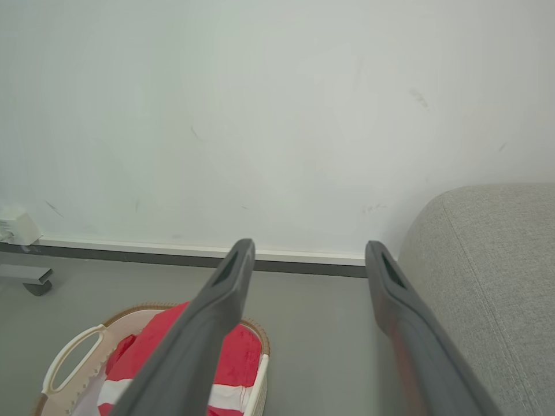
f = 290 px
Which is at a greater distance from the camera, pixel x=1, y=170 or pixel x=417, y=89?
pixel x=1, y=170
Where along the depth axis is pixel x=52, y=82, counting from the camera? (Unit: inches)
24.4in
Measure the straight-line distance from pixel x=280, y=84 to pixel x=417, y=89. (Unit: inches)
9.2in
In this image, is pixel x=99, y=387 over 9in away from the camera? (Y/N)
Y
Tell me how far it is between pixel x=187, y=221 and pixel x=1, y=170. (Unit: inches)
20.0in
Of the two, pixel x=213, y=37 and pixel x=187, y=221, which one is farther back?
pixel x=187, y=221
